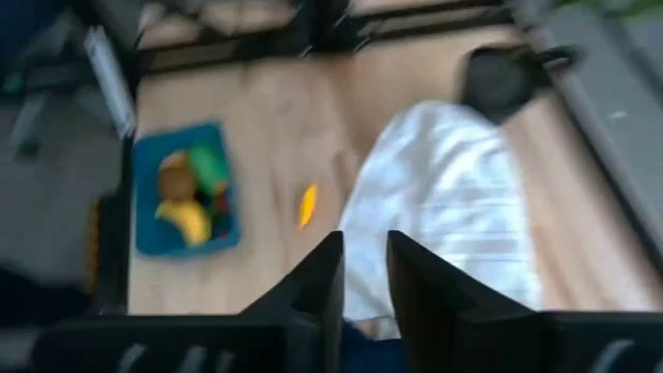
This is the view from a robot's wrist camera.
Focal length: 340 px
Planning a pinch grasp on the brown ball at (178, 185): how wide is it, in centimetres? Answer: About 5 cm.
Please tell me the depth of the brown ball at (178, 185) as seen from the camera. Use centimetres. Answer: About 45 cm.
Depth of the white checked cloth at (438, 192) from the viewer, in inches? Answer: About 19 in.
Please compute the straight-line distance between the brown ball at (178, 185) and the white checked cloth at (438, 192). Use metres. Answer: About 0.37 m.
